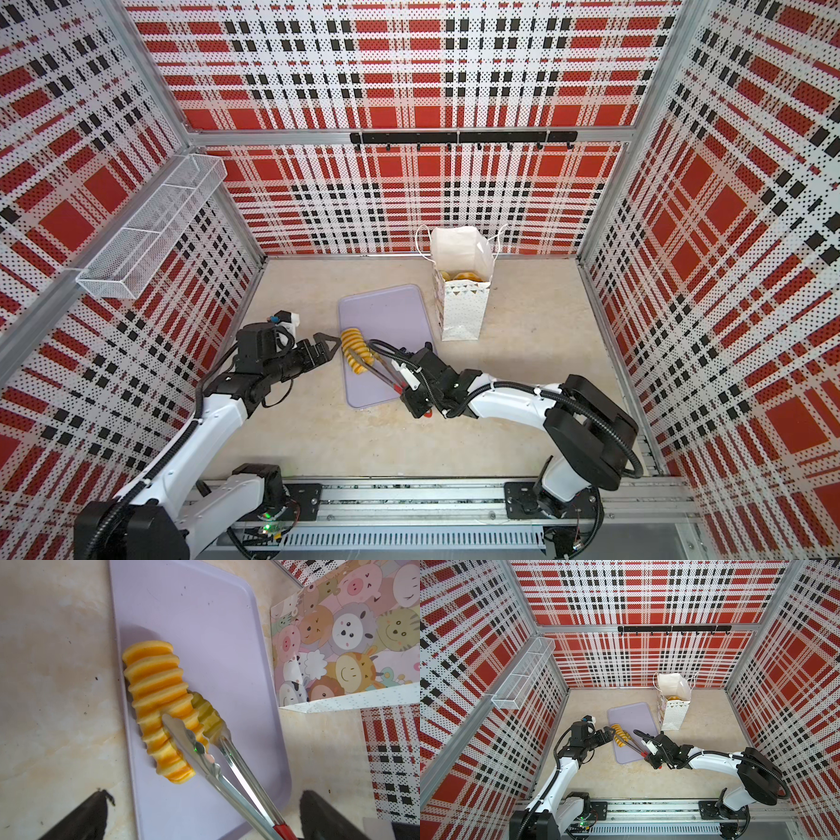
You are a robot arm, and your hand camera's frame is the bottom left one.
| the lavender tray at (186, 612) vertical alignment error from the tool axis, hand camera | up: 4.7 cm |
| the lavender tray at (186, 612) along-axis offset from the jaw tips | 24.8 cm |
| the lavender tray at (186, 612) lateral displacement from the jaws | left: 2.3 cm |
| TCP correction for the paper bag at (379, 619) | right: 24.2 cm; up: 4.3 cm |
